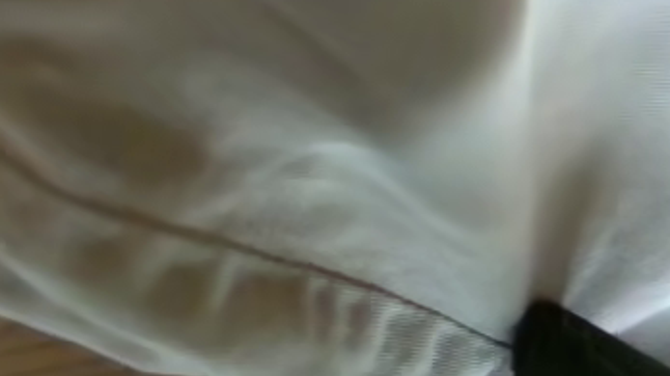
Q: fingers to the grey garment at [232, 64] how far
Use cm.
A: approximately 4.8 cm
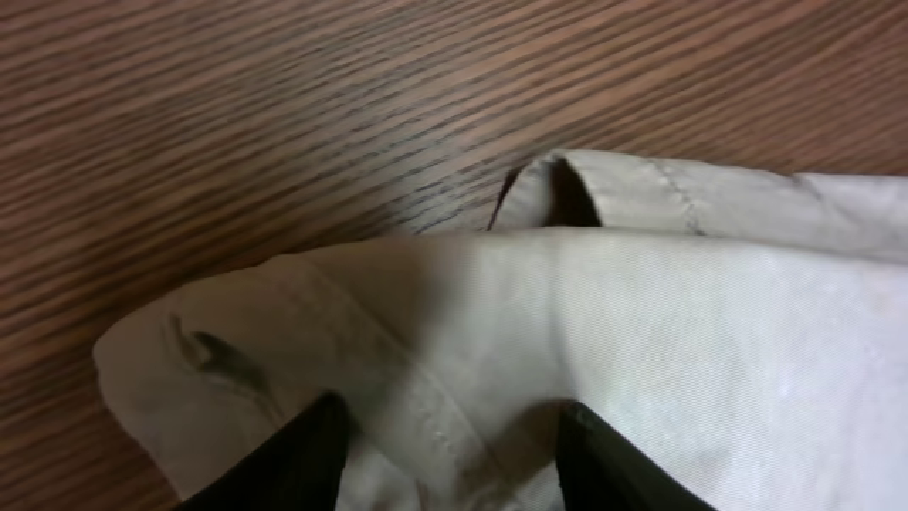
Q: fingers to the grey garment at [720, 338] how far
Use cm.
A: approximately 6.6 cm
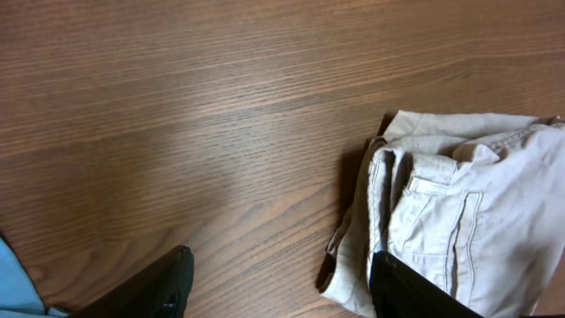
Q: fingers to the grey garment at [460, 201] how far
Use cm.
A: approximately 28.4 cm
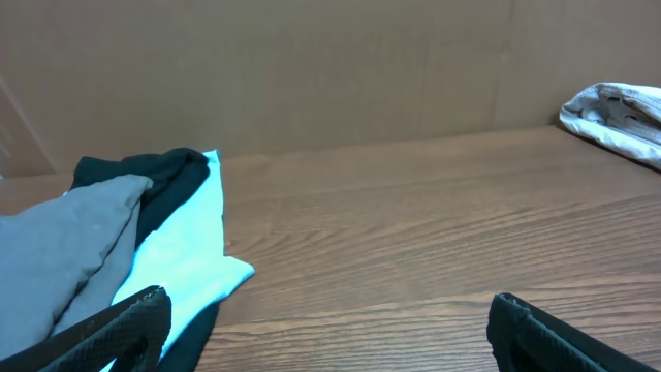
Q: fingers to the grey garment at [58, 238] how far
Use cm.
A: approximately 38.4 cm
